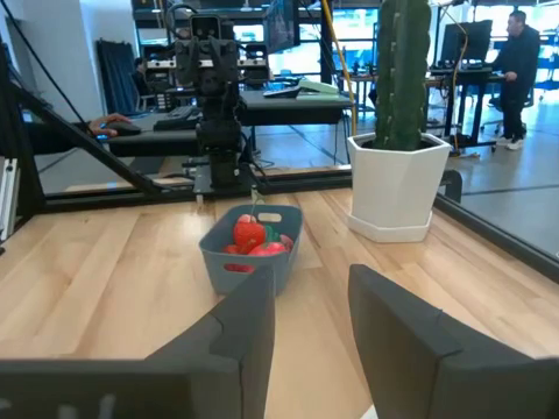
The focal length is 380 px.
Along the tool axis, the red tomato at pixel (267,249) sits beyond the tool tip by 0.29 m.
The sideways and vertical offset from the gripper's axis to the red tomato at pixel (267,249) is 0.03 m to the left and 0.14 m down.
